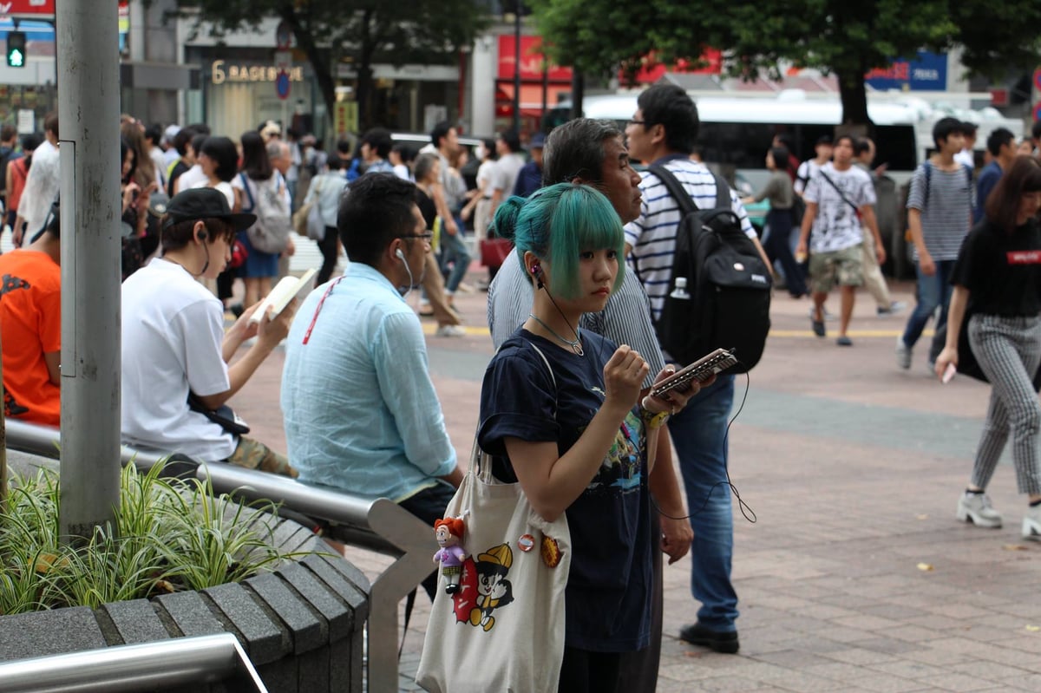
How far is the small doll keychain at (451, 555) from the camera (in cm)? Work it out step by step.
Endpoints: (451, 517), (448, 594)
Actual span ≈ 16.0 cm
Span in pixels = √((451 - 448)² + (594 - 517)²) = 77 px
Focal length ≈ 1460 px
Depth = focal length × actual span / span in pixels = 1460 × 16.0 / 77 = 303.4 cm
